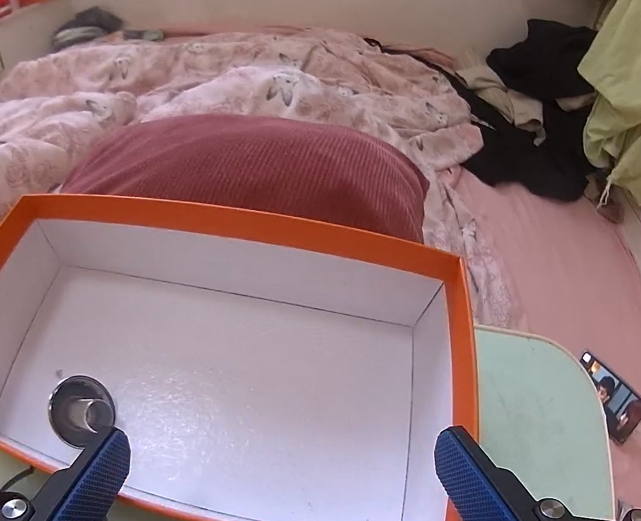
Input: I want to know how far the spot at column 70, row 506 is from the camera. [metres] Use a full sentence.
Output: The spot at column 70, row 506 appears at a camera distance of 0.055 m.
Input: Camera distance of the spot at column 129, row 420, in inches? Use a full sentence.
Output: The spot at column 129, row 420 sits 6.0 in from the camera.
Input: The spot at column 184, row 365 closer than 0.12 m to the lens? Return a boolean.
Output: False
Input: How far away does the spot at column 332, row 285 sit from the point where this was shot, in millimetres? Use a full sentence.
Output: From where the picture was taken, the spot at column 332, row 285 is about 193 mm away.
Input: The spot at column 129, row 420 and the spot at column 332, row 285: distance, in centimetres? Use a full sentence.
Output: The vector from the spot at column 129, row 420 to the spot at column 332, row 285 has a length of 12.7 cm.
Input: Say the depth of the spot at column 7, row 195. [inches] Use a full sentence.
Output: The spot at column 7, row 195 lies at roughly 14.9 in from the camera.
